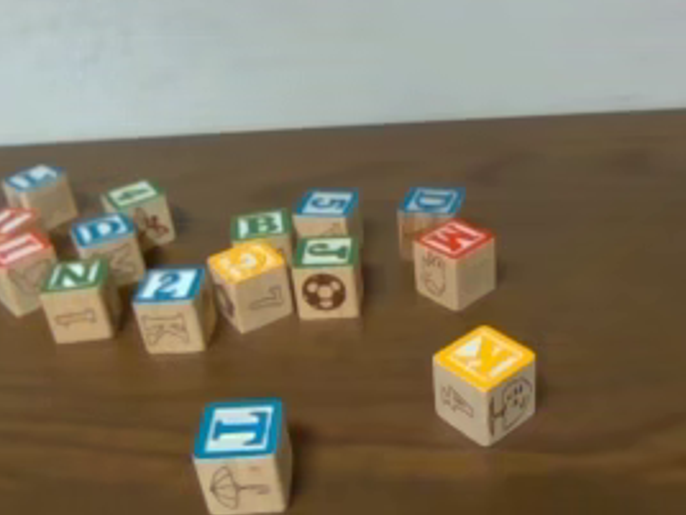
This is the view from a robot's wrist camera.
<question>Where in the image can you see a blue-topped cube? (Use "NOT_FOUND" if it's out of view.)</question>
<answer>(239, 454)</answer>
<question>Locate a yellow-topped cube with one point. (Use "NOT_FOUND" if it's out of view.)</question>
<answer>(482, 383)</answer>
